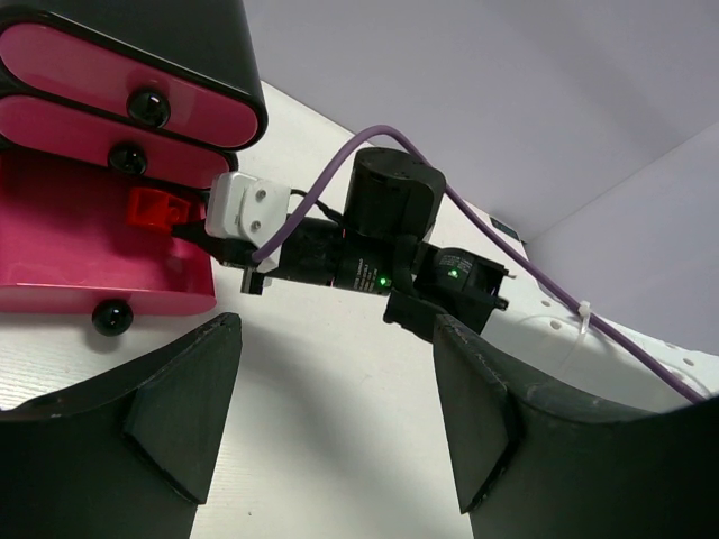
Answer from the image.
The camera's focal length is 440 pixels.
the surface at (385, 283) ↔ the surface at (139, 234) distance - 9.8 inches
viewer distance to the surface at (430, 24) - 26.6 inches
Distance (the surface at (153, 135), the surface at (692, 331)) - 36.1 inches
nearer to lens (the surface at (385, 283) / the surface at (692, 331)) - The surface at (385, 283)
the surface at (153, 135) depth value - 14.1 inches
farther one between the surface at (555, 270) and the surface at (472, 135) - The surface at (555, 270)
distance from camera to the surface at (139, 234) - 17.0 inches
the surface at (472, 135) → the surface at (430, 24) length - 9.4 inches
